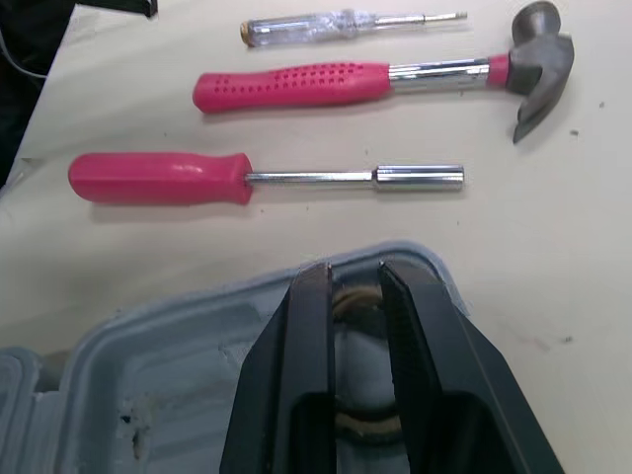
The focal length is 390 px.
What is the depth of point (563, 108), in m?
0.18
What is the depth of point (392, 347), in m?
0.08
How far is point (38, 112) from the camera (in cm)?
26.7
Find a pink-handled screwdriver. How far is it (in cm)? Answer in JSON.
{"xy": [106, 178], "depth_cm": 17.8}
